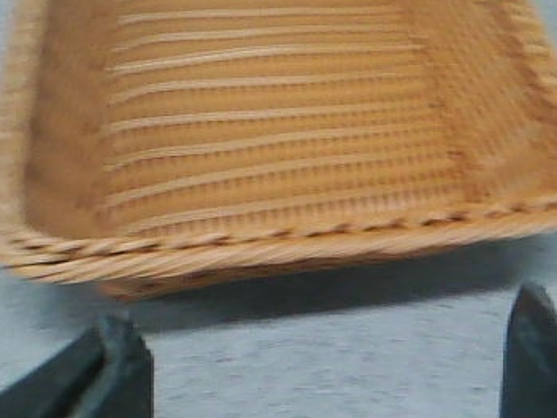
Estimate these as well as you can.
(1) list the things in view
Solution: woven basket, grey surface, dark gripper fingers
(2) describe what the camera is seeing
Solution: An empty orange-brown woven basket sits on a mottled grey surface, with two dark gripper fingers at the bottom corners of the frame.
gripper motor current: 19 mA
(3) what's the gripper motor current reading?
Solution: The gripper motor current is 19 mA.
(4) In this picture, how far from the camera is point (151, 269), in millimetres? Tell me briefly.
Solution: Approximately 272 mm.
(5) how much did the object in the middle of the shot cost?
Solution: Can't tell its price from a photo.
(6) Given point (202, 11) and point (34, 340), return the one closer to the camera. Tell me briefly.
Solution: Closer: point (34, 340)
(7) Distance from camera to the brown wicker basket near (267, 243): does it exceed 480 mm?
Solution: no
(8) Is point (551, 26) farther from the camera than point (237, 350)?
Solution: yes
